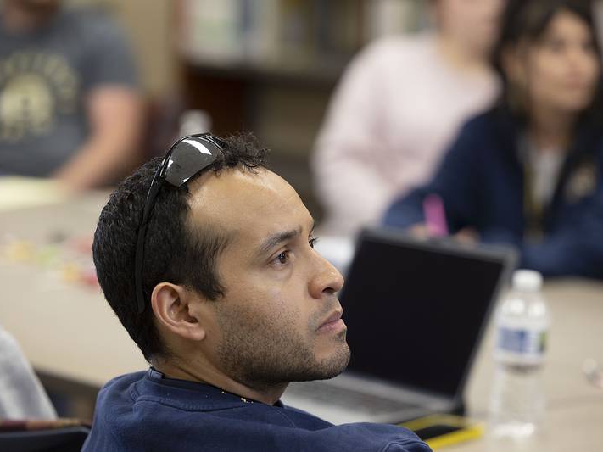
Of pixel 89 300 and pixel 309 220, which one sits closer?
pixel 309 220

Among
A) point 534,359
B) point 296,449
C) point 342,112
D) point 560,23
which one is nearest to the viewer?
point 296,449

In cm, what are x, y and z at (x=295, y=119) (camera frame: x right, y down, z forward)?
(-3, -52, 1093)

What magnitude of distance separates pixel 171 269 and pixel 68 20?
18.7ft

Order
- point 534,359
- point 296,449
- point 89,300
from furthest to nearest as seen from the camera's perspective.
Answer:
point 89,300, point 534,359, point 296,449

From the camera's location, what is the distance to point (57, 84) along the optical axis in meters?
7.27

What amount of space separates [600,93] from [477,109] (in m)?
1.30

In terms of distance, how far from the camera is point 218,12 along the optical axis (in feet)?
32.6

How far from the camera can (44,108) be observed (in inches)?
285

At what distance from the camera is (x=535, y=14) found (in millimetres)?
5072

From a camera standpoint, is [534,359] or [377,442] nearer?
[377,442]

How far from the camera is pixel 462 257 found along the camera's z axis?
10.7 ft

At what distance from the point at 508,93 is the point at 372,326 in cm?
198

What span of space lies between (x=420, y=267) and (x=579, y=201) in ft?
5.90

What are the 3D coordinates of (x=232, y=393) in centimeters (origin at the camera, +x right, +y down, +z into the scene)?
(-6, 15, 195)

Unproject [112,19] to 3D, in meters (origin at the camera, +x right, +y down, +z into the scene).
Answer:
(-0.66, -0.72, 7.73)

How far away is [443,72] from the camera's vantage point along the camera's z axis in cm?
653

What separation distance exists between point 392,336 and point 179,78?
23.6 ft

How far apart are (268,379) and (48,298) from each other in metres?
2.33

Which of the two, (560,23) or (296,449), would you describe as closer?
(296,449)

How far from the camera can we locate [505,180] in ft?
17.3

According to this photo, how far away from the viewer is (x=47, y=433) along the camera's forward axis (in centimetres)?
226

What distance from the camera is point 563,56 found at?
5.01 meters
